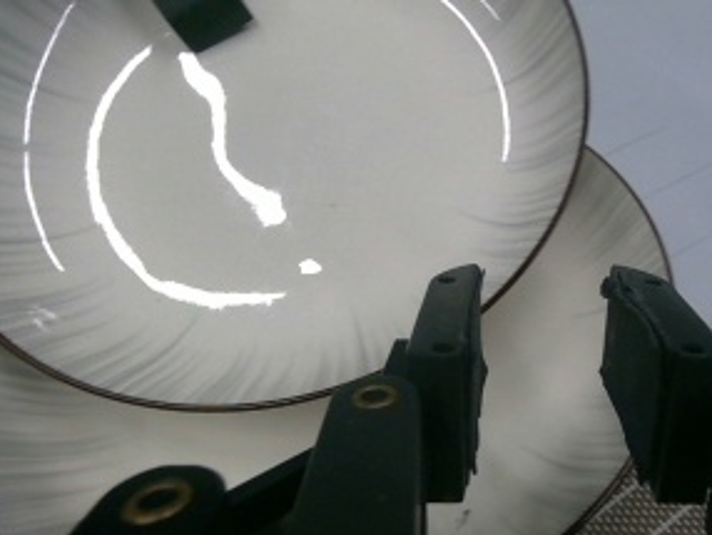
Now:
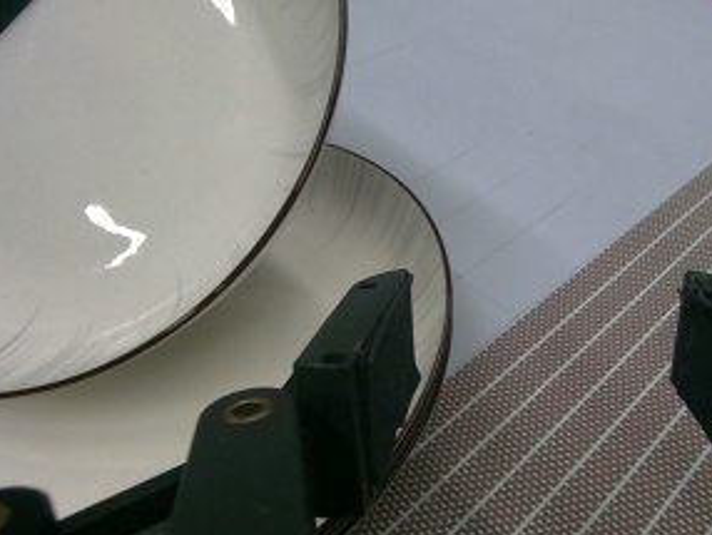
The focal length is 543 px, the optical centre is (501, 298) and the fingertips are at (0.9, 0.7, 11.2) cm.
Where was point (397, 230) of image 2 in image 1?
[599, 224]
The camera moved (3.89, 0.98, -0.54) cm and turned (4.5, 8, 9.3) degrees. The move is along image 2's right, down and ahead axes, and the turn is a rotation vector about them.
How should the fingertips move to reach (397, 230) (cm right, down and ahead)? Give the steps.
Match in image 1: (599, 224)
Lens distortion: small
Corrected for the turn = (599, 224) rotated by (-4.5, -8, -9.3) degrees = (512, 259)
Parallax in x = 512 - 397 = 115 px
Pixels from centre = 512 - 501 = 11 px
Depth = (focal length * move right - pixels from centre * move ahead) / parallax = (543 * 3.89 - 11 * (-0.54)) / 115 = (2112.27 - (-5.94)) / 115 = 2118.21 / 115 = 18.4 cm
Right of the camera = (x - centre x) * depth / focal length = (397 - 501) * 18.4 / 543 = -3.5 cm
Down from the camera = (y - centre y) * depth / focal length = (230 - 298) * 18.4 / 543 = -2.3 cm
Offset = (right, down, depth) - fingertips = (-3.5, -2.3, 18.4) - (0.9, 0.7, 11.2) = (-4.4, -3.0, 7.2) cm
Is that point where the fingertips would close? no
